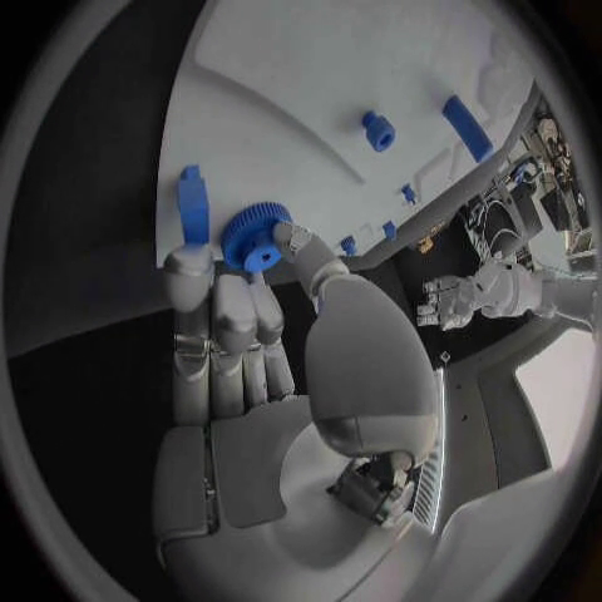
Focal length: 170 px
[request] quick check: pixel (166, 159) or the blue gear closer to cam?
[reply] Pixel (166, 159) is the nearer one.
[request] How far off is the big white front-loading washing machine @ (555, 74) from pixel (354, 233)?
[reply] This photo doesn't show any big white front-loading washing machine.
